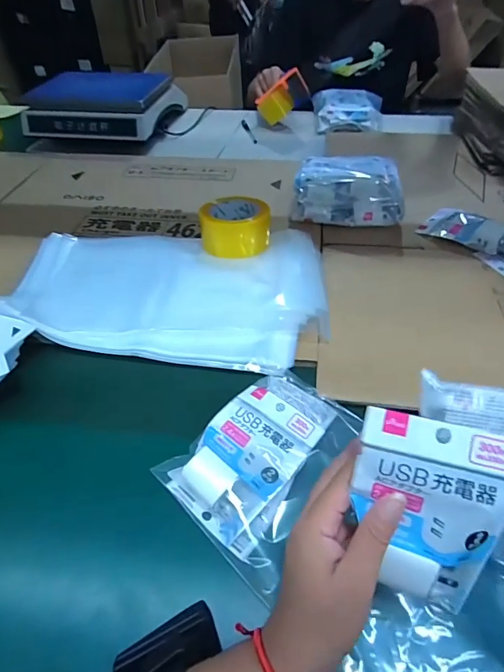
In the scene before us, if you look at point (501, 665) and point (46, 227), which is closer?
point (501, 665)

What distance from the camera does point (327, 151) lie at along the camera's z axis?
0.932 metres

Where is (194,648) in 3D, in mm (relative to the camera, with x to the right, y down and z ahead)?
(-40, 219, 276)

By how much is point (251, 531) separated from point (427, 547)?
0.156 meters

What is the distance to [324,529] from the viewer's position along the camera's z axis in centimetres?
25.7

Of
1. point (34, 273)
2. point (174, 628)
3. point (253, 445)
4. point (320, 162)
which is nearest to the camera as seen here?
point (174, 628)

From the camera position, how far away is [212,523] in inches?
14.10

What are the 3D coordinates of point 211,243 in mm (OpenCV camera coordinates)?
(-63, -142, 605)

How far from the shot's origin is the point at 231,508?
1.165ft

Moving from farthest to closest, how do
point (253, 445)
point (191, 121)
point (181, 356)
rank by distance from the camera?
point (191, 121)
point (181, 356)
point (253, 445)

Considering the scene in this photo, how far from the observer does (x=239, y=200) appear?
654 mm

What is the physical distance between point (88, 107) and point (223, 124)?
13.32 inches

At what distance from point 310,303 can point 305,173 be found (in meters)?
0.295

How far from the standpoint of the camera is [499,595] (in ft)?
1.076

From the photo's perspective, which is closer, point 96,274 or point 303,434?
point 303,434

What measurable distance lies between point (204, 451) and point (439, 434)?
216 millimetres

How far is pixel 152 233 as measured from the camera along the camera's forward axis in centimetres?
67.9

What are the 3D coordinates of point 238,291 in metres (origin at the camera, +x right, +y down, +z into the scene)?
(-0.018, -0.059, 0.522)

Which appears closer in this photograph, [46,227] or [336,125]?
[46,227]

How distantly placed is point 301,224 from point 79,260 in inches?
14.63

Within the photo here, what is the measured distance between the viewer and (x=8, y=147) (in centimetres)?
105.7

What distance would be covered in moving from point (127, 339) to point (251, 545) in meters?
0.275

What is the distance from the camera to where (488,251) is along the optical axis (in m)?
0.620
